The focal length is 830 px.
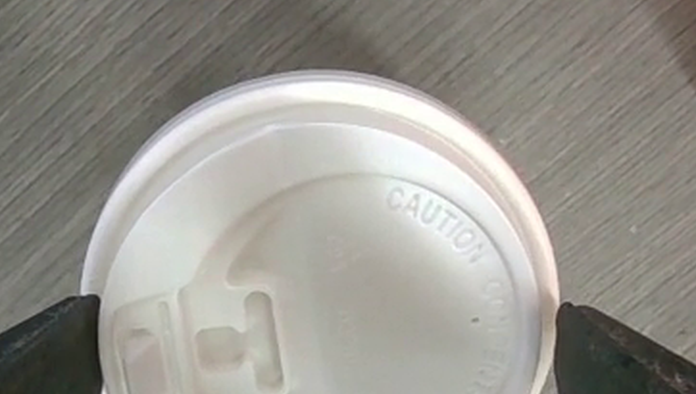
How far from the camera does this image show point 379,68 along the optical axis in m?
0.234

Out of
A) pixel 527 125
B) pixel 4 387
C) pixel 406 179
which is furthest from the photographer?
pixel 527 125

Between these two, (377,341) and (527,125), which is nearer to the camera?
(377,341)

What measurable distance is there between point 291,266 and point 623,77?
14.3 centimetres

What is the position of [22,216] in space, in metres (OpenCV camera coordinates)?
(-0.094, 0.006, 0.238)

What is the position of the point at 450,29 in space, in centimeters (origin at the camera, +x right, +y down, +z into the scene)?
(2.8, -4.6, 23.3)

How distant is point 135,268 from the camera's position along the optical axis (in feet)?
0.449

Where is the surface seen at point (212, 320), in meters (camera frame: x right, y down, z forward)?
(-0.023, 0.021, 0.138)

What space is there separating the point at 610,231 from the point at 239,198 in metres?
0.152

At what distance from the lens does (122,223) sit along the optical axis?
0.138 meters

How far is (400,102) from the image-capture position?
0.131m

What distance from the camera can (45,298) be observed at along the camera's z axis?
0.245 meters

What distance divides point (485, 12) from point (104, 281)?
5.42 inches

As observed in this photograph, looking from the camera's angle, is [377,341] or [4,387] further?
[377,341]

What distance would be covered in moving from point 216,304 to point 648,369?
68 mm

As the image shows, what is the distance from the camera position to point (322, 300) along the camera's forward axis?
137mm

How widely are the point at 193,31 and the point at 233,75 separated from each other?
16mm

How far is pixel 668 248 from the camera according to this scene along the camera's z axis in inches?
9.91

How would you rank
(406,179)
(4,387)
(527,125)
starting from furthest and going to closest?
(527,125) > (406,179) > (4,387)

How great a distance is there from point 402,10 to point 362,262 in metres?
0.115

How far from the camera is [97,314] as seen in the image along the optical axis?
0.469 ft

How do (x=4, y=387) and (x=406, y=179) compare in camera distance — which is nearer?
(x=4, y=387)

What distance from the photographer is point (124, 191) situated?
137mm
